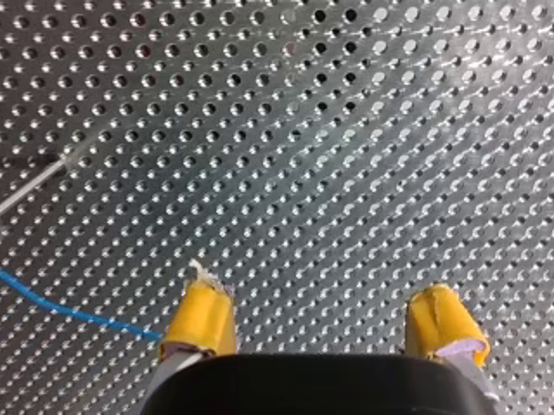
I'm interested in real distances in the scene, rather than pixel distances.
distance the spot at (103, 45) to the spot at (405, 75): 207mm
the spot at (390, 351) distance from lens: 461mm
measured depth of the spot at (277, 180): 398mm
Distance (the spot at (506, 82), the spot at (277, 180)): 175mm
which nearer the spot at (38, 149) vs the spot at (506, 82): the spot at (506, 82)
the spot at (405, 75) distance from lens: 355mm
